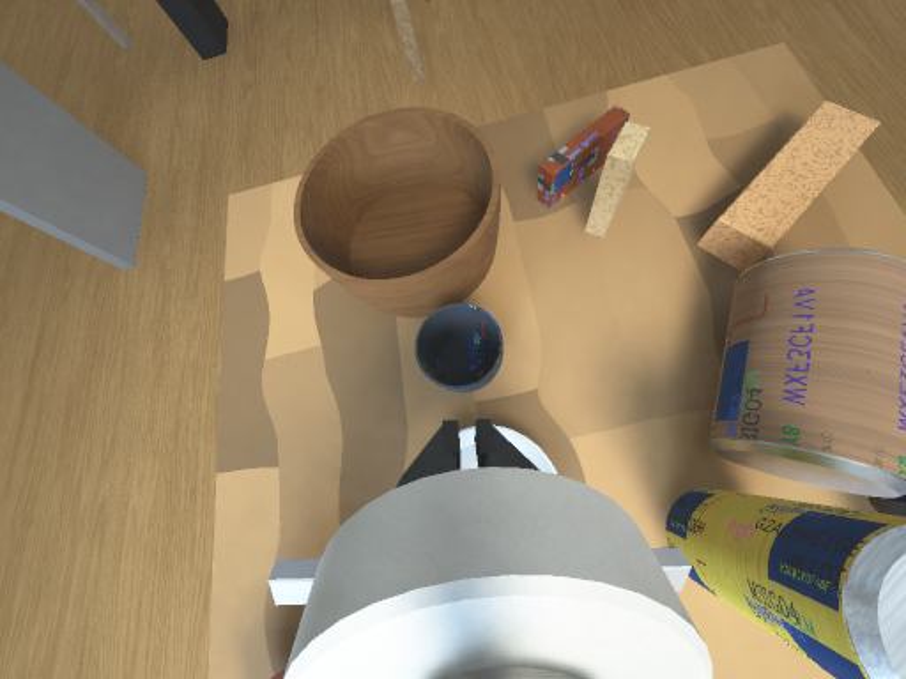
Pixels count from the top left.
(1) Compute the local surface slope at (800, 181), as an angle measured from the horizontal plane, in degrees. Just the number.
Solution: 0
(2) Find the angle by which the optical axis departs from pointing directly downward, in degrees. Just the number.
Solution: 20
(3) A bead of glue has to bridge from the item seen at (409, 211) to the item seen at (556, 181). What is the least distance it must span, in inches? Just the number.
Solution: 1.4
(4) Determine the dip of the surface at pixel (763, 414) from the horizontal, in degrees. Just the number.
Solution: 52
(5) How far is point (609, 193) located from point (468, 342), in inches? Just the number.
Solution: 5.3
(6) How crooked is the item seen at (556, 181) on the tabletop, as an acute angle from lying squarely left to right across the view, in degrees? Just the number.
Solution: 38
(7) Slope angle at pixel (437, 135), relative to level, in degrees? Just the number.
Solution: 87
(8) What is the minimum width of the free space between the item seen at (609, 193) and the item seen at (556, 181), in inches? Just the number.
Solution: 1.0
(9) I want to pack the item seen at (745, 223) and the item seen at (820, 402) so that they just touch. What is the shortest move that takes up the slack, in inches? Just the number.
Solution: 0.8
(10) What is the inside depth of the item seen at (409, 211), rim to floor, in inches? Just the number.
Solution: 2.6
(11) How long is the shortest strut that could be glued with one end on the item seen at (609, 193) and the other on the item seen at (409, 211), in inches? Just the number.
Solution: 2.4
